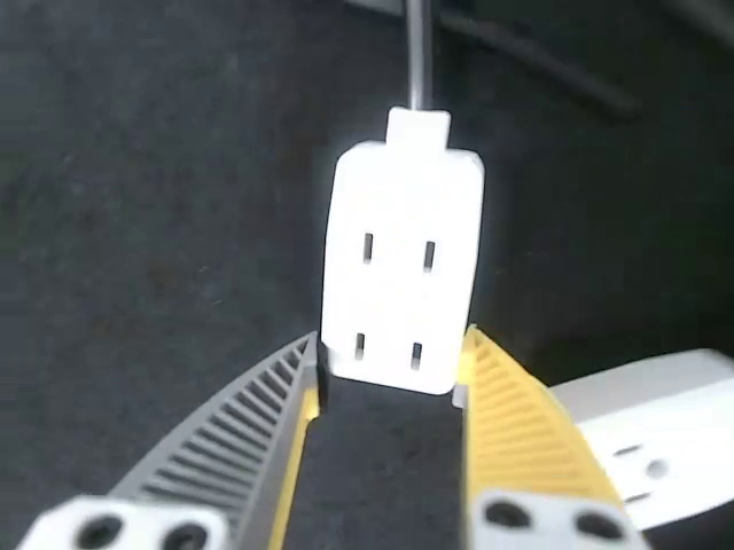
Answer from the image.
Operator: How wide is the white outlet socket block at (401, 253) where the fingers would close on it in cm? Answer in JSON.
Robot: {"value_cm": 3.0}
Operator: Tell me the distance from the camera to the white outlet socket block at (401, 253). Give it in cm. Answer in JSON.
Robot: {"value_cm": 10.1}
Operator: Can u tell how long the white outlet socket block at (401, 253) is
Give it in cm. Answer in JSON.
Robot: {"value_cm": 5.7}
